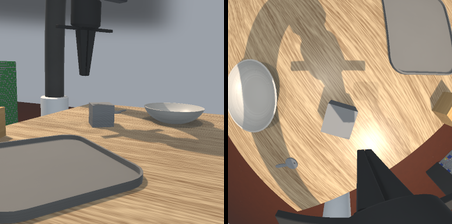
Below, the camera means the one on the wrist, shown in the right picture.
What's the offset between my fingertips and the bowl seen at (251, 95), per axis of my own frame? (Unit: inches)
8.5 inches left, 2.5 inches up, 3.9 inches forward
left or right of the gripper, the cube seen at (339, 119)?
Left
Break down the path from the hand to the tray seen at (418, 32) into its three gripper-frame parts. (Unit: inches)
5.2 inches right, 7.7 inches up, 3.5 inches forward
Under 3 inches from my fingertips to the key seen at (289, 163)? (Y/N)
N
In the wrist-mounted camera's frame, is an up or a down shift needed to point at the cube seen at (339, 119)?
Up
